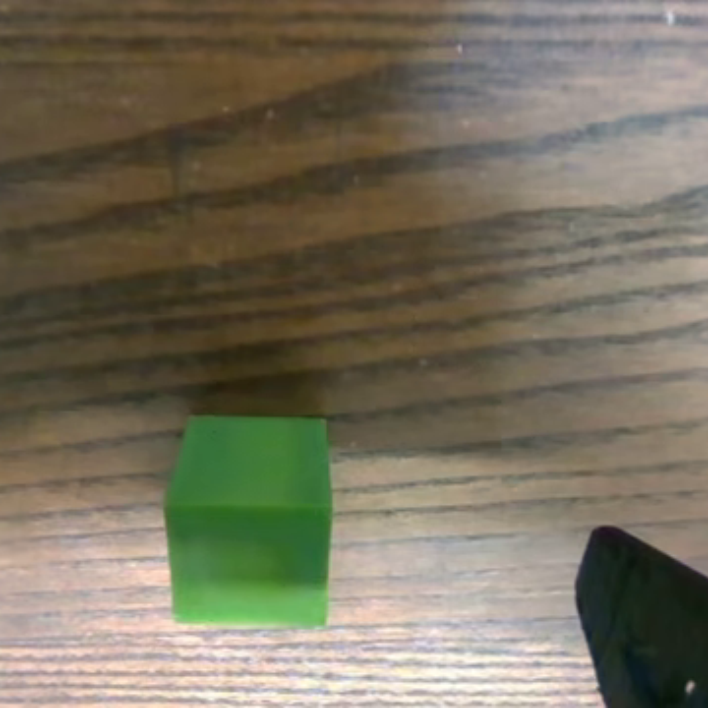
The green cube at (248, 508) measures 2.5 cm across.
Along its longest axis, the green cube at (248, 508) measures 3.5 cm.
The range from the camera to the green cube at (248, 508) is 9.5 cm.
